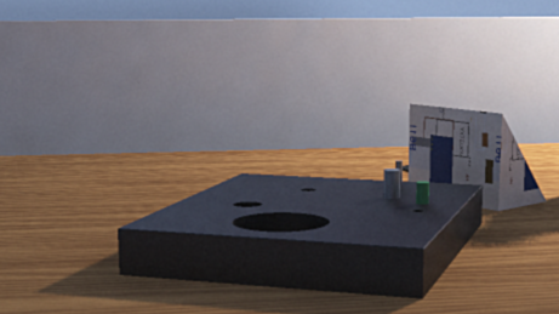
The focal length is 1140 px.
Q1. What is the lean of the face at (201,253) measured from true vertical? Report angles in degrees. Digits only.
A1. 0

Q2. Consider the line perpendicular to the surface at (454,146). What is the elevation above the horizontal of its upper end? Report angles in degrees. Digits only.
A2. 0

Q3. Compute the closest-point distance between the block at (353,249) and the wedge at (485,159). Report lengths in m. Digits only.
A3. 0.047

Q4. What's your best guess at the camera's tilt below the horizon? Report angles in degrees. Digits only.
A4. 8

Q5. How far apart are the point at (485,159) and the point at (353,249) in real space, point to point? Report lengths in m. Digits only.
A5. 0.243

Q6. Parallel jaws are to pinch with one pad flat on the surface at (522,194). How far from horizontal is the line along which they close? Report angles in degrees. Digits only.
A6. 0

